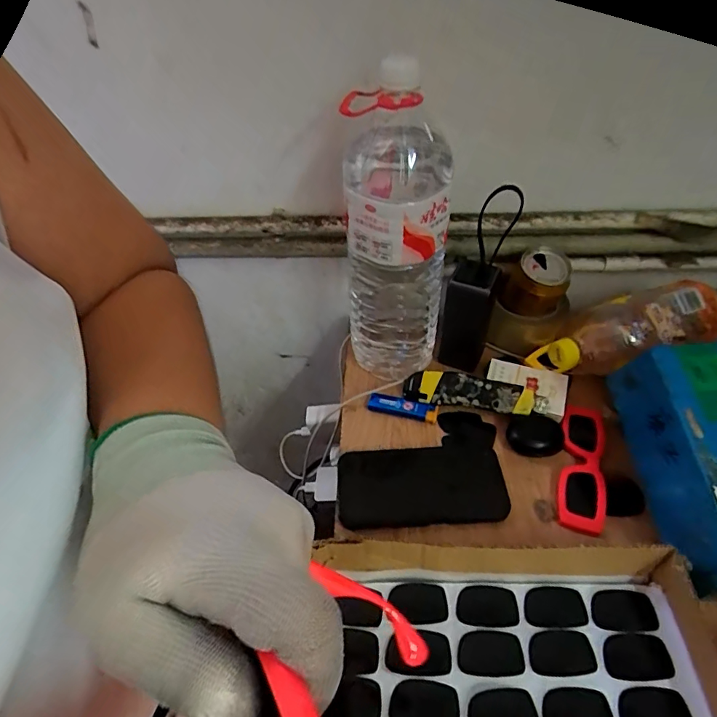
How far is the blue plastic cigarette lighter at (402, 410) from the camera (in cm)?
53.3
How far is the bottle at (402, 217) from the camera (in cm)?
48.6
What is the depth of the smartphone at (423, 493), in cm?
47.0
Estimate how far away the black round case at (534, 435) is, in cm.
50.0
